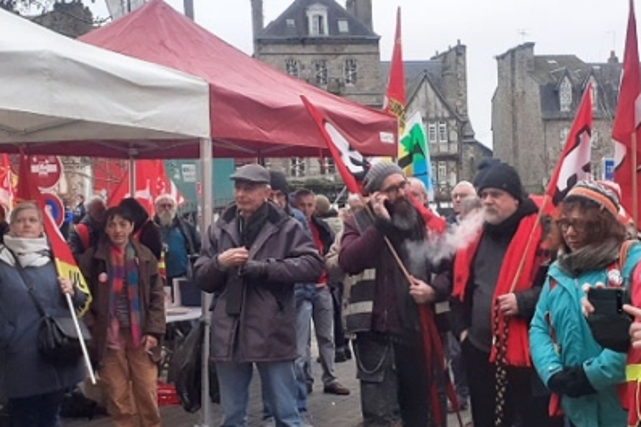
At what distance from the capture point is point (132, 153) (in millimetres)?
10028

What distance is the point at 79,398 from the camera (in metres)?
8.82

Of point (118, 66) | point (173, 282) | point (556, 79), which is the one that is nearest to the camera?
point (118, 66)

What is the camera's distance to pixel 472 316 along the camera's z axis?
16.4 feet

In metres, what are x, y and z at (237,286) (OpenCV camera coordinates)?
(-0.54, 0.48, 5.99)

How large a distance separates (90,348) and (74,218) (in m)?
9.25

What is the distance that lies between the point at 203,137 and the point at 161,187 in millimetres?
4478

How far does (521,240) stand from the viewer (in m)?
4.86

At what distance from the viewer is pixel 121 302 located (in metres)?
7.23

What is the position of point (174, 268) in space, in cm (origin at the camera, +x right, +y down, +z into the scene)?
(-161, 62, 1027)

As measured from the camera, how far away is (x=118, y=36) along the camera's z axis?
864 cm

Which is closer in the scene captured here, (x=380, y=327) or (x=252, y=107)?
(x=380, y=327)

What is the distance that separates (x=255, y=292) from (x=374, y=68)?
213 feet

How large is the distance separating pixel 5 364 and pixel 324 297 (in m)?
3.67

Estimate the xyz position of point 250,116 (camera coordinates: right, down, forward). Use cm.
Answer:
(-57, -80, 763)

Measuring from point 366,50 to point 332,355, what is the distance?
62.1 meters

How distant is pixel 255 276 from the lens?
19.1 ft

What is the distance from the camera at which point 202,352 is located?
7758mm

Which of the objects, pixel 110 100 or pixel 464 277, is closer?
pixel 464 277

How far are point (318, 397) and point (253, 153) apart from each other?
10.1 ft

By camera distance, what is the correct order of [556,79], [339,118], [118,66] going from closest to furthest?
1. [118,66]
2. [339,118]
3. [556,79]

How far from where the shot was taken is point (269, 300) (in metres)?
5.94

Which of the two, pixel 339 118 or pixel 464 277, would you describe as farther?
pixel 339 118
